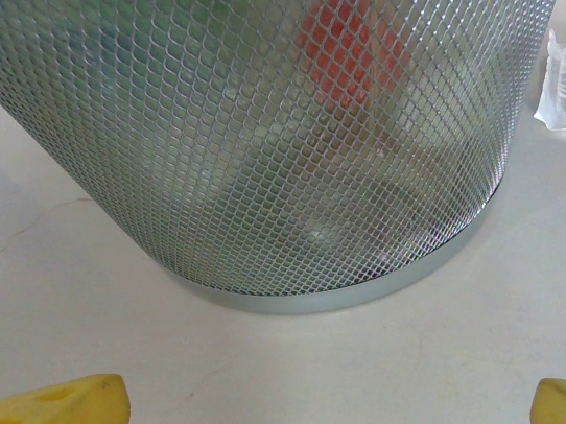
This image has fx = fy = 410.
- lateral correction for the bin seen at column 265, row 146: Left.
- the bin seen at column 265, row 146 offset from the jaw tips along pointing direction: 42 mm.
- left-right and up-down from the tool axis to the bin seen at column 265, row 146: Left: 18 mm; up: 48 mm.
